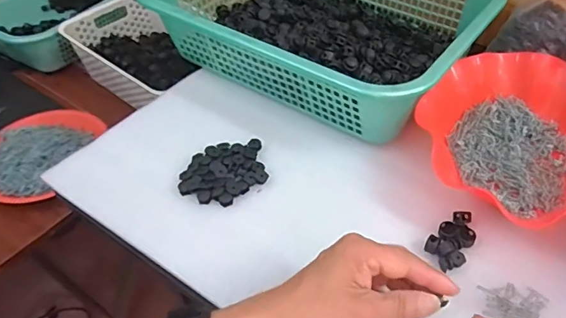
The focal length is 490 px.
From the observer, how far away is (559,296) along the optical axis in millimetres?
387

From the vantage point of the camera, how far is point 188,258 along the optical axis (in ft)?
1.574

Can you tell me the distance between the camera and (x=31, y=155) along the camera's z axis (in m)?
0.826

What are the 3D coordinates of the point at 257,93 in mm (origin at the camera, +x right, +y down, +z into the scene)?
(-28, -80, 608)

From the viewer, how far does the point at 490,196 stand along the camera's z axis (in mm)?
401

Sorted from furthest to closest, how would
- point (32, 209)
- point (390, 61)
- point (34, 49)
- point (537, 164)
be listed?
point (34, 49) → point (32, 209) → point (390, 61) → point (537, 164)

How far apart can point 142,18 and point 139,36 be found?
38mm

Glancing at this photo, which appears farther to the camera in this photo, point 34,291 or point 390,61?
point 34,291

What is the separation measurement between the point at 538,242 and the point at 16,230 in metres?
0.705

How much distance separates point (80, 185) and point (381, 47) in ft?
1.199

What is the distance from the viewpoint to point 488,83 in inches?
20.77

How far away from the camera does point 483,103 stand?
1.703ft

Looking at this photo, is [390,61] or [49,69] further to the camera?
[49,69]

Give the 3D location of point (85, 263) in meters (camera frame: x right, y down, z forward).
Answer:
(-0.479, 0.259, 1.315)

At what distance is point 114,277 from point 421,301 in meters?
1.072

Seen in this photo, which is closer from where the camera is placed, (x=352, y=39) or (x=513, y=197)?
(x=513, y=197)

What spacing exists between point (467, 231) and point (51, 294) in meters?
1.292

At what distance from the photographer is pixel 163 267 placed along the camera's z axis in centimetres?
48.3

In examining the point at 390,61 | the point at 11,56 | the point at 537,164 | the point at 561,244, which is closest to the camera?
the point at 561,244

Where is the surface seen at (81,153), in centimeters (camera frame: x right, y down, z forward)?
(-21.0, -0.6, 56.2)

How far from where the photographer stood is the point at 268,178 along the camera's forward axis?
1.668 ft

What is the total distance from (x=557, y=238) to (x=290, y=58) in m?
0.314

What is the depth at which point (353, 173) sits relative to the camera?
0.503 metres
